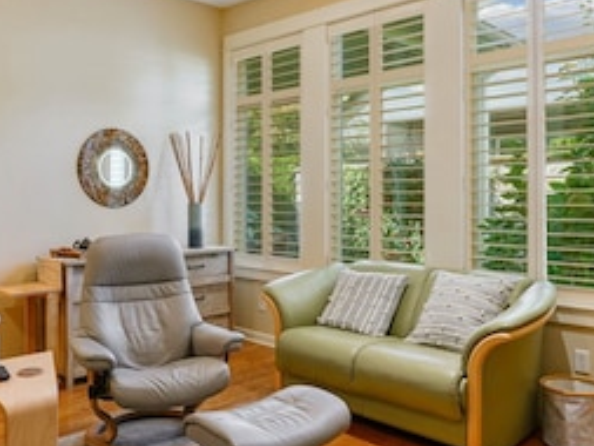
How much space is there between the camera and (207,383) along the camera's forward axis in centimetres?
297

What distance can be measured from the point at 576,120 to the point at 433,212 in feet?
3.34

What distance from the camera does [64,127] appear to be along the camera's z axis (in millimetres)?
4325

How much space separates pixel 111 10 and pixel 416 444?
3.83m

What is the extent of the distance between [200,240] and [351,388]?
6.71 ft

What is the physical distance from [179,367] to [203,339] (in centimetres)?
28

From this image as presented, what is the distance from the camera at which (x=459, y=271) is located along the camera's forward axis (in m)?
3.76

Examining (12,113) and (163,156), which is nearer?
(12,113)

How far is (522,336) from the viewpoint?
2.93 meters

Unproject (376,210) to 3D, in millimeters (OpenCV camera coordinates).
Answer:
(571, -100, 4314)

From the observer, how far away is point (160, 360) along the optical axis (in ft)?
10.8

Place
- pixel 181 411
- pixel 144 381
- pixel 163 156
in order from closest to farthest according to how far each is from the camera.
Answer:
pixel 144 381
pixel 181 411
pixel 163 156

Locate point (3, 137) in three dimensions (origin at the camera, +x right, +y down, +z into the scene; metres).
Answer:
(-2.05, -0.60, 4.00)

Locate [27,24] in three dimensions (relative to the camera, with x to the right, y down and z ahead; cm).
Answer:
(-193, -142, 409)

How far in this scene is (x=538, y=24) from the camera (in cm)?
344

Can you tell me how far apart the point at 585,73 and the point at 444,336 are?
1653 mm

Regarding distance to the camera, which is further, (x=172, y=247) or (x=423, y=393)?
(x=172, y=247)

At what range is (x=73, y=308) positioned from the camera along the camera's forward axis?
3.92 metres

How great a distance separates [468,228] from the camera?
3.79 metres

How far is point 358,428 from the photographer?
3.39m

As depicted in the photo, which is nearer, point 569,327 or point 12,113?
point 569,327

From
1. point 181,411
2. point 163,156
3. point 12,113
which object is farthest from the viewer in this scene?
point 163,156

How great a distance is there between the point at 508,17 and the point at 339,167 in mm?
1595
